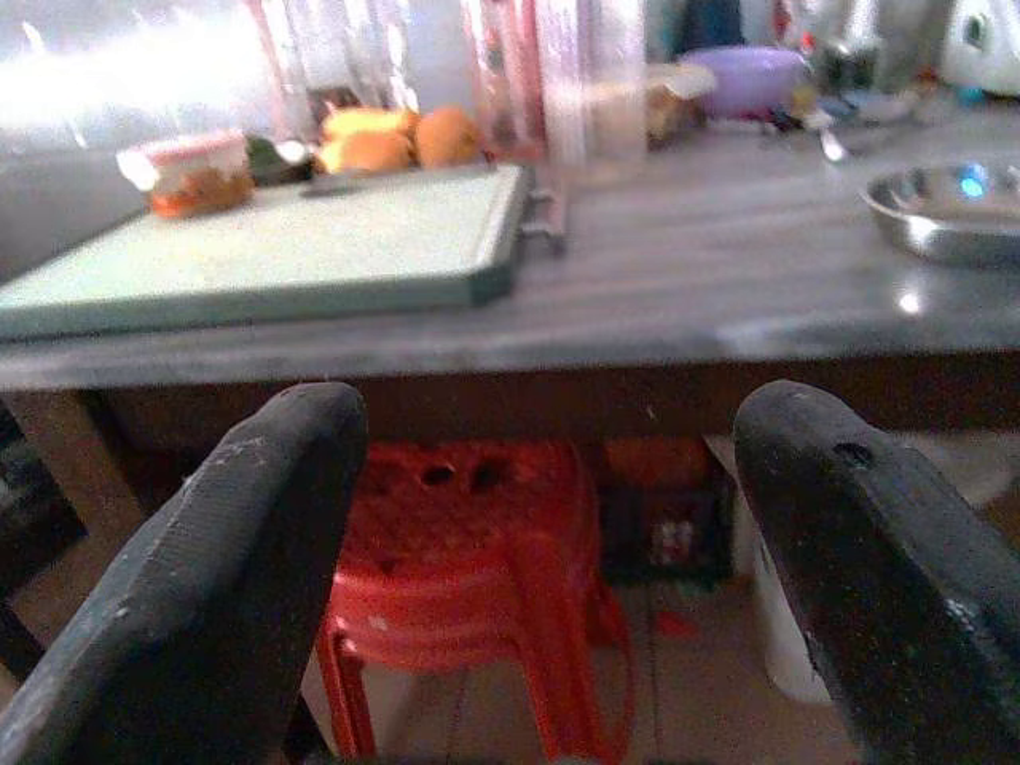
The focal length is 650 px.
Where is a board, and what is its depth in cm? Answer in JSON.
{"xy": [289, 246], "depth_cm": 46.0}
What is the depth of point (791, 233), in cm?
40.3
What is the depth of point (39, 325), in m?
0.397
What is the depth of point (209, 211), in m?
0.569
